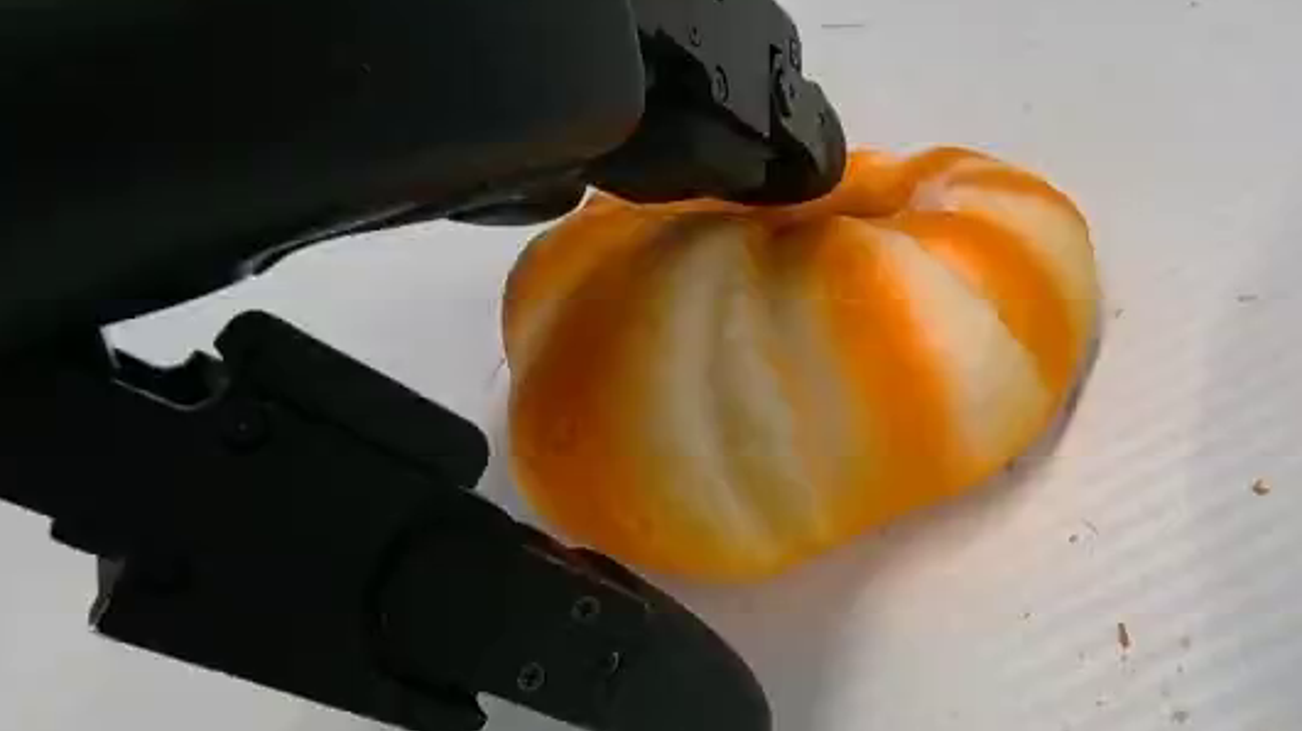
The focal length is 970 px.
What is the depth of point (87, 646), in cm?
23.5
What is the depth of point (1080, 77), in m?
0.229
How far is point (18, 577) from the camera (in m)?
0.263
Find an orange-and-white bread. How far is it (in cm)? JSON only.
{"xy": [751, 383], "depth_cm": 14.9}
